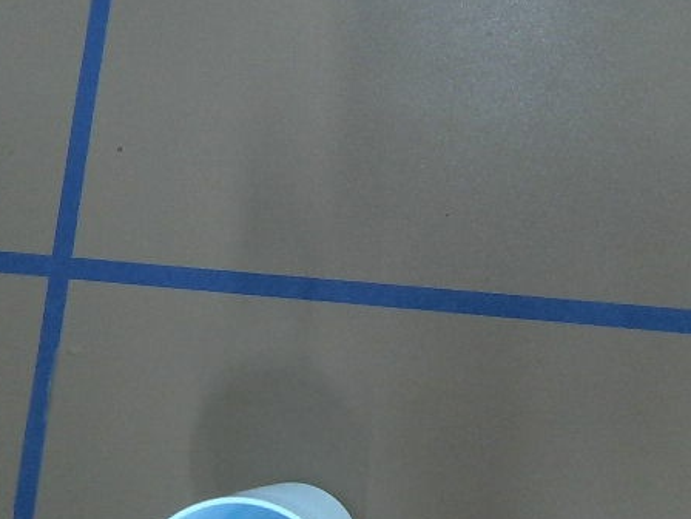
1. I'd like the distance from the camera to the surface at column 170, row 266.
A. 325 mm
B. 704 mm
A
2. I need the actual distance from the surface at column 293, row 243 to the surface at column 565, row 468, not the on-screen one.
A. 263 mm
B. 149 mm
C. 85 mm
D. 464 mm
B
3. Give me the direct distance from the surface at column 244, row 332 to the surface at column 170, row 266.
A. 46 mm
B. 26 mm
A
